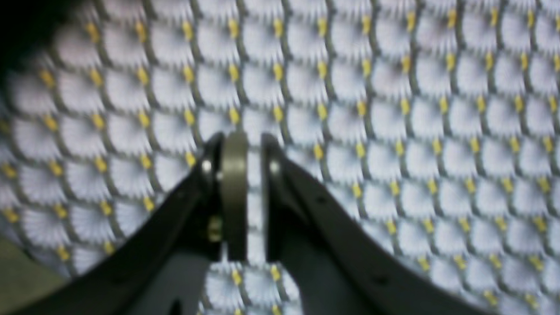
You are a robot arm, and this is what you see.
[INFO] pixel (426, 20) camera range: 8.4 in
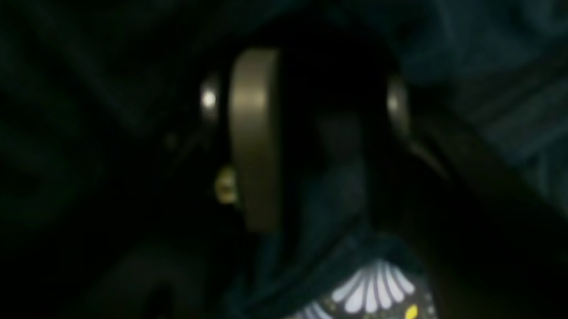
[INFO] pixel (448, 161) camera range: 2.8 in
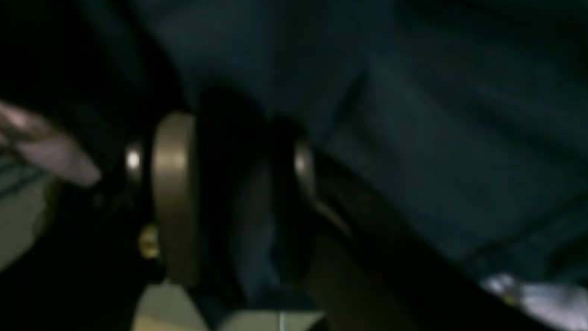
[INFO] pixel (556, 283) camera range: 5.4 in
